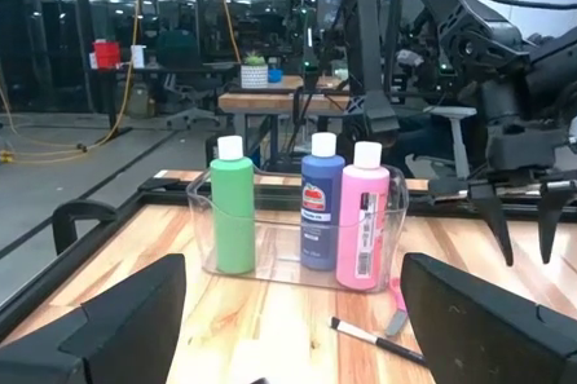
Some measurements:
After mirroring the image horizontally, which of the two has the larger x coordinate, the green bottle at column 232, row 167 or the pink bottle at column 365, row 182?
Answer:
the green bottle
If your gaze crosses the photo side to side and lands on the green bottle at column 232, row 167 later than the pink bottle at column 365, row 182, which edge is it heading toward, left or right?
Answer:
left
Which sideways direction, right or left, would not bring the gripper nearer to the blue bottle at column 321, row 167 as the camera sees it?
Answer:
left
